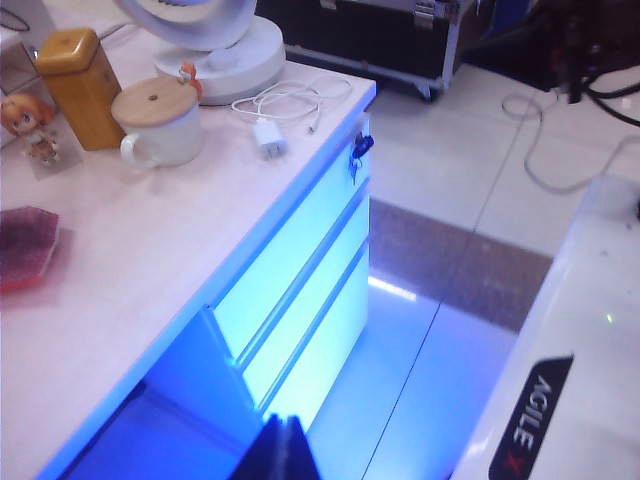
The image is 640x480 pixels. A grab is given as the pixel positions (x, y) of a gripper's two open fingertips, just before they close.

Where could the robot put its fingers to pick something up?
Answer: [[248, 147], [285, 134]]

